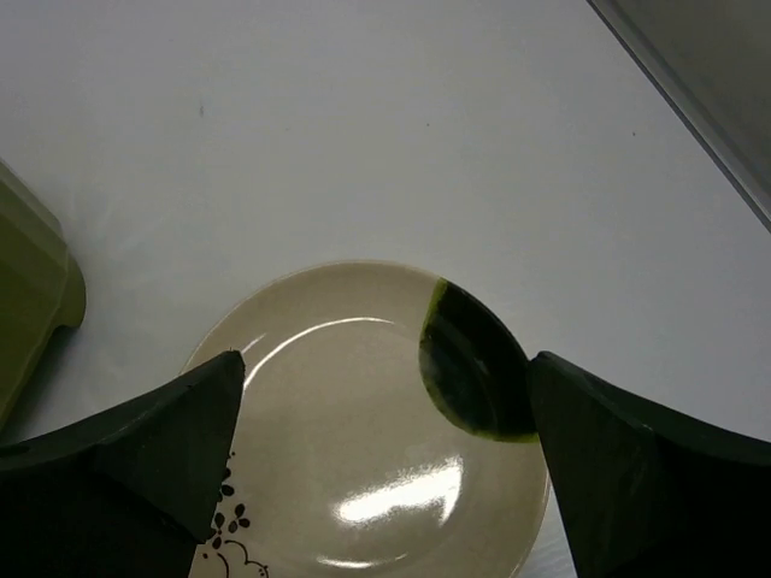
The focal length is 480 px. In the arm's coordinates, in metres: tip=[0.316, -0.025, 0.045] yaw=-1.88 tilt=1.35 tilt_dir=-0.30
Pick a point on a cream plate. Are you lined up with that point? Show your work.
Cream plate: at (349, 458)
Going straight down, the gripper lands at: (393, 410)
Offset right in the picture: about -0.018 m
Offset up in the picture: about -0.019 m
Picture right, in the arm's axes = (cos(yaw), sin(yaw)) = (cos(-1.88), sin(-1.88)) = (-0.304, -0.953)
Picture up, in the arm's axes = (-sin(yaw), cos(yaw)) = (0.953, -0.304)
Move = offset right * picture right + offset up * picture up = -0.018 * (-0.304, -0.953) + (-0.019) * (0.953, -0.304) = (-0.013, 0.023) m
New position = tip + move = (0.316, -0.025) + (-0.013, 0.023) = (0.303, -0.002) m
Distance to move = sqrt((-0.013)^2 + 0.023^2) = 0.026 m
Lined up (within 0.02 m)? 0.026 >= 0.02, so no
